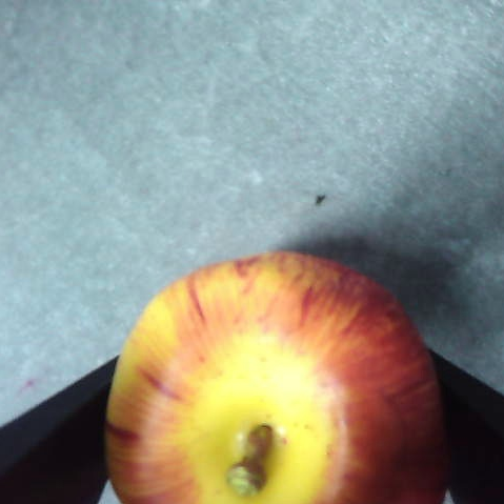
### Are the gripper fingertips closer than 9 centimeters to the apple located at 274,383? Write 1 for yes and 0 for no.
1

